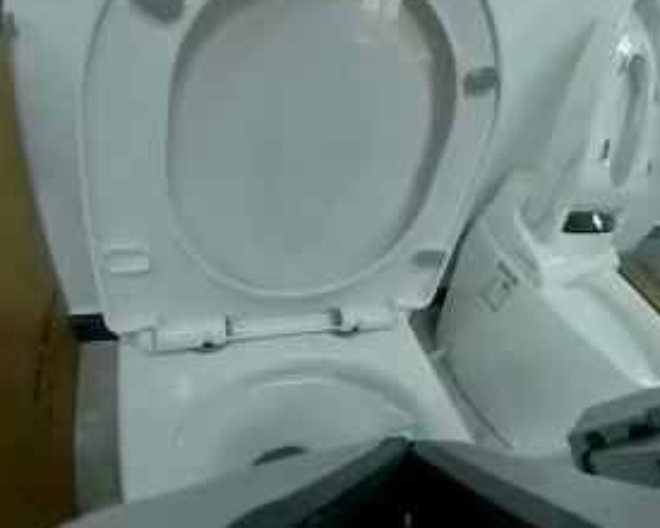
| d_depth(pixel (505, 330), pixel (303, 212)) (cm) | 36.5 |
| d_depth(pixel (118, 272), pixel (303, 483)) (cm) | 21.1 |
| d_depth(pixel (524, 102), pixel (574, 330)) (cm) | 10.7 |
